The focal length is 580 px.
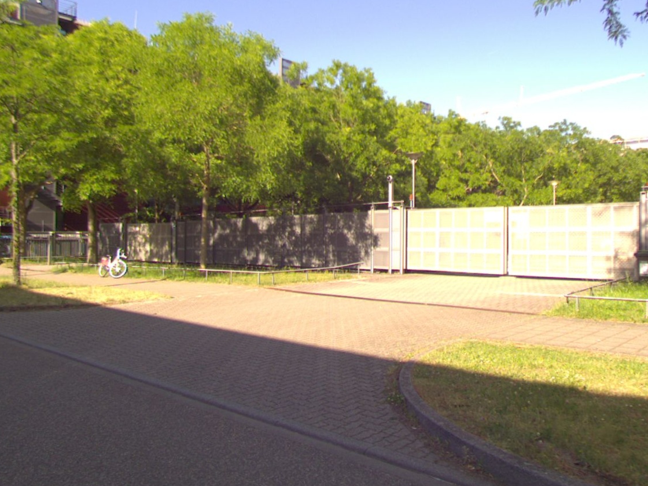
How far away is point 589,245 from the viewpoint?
1536 centimetres

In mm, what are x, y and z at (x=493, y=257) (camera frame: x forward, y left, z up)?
(17502, -5274, -431)

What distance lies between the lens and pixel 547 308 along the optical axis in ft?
34.3

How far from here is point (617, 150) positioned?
122 ft

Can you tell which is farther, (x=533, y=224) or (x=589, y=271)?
(x=533, y=224)

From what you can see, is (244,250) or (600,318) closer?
(600,318)

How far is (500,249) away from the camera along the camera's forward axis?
17.3m

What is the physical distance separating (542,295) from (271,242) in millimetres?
14642

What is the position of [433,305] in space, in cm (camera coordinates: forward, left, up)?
(1128, -216, -119)

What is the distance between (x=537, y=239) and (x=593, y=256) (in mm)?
1736

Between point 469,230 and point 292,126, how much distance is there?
6391 mm

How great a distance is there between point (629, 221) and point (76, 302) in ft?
44.4

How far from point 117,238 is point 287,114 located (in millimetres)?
20832

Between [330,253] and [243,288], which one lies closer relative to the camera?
[243,288]

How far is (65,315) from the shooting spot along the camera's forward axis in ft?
36.8

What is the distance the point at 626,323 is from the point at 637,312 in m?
0.77

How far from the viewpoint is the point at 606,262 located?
15094 mm

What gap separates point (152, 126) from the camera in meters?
17.7

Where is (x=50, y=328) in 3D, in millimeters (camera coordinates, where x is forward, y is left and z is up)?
(9986, 4478, -1366)

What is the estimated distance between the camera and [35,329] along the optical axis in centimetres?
975

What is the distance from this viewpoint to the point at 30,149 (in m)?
17.2

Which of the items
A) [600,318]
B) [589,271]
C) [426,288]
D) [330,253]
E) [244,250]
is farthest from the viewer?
[244,250]

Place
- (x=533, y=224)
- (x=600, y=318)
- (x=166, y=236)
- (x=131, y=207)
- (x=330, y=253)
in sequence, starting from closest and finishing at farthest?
(x=600, y=318) < (x=533, y=224) < (x=330, y=253) < (x=166, y=236) < (x=131, y=207)
